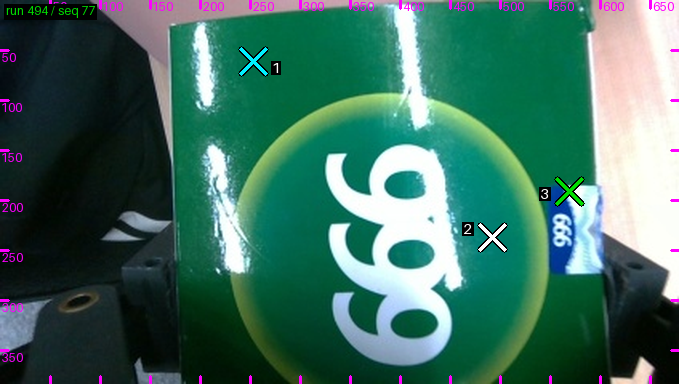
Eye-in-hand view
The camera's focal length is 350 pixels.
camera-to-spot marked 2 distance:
6.4 cm.
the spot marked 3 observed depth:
6.4 cm.
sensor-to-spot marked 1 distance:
6.6 cm.
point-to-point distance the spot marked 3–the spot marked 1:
6.3 cm.
